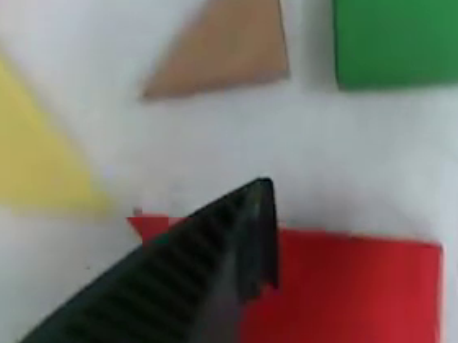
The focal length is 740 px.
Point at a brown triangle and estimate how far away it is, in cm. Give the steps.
Position in the image: (231, 46)
Opposite edges: (201, 11), (284, 77)
Size in pixels = √((284 − 201)² + (77 − 11)²) = 106 px
True size ≈ 2.6 cm
Distance from the camera = focal length × true size ÷ size in pixels = 740 × 2.6 ÷ 106 = 18.2 cm
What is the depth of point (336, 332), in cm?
16.2
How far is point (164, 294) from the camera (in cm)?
9.9
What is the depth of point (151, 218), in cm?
17.2
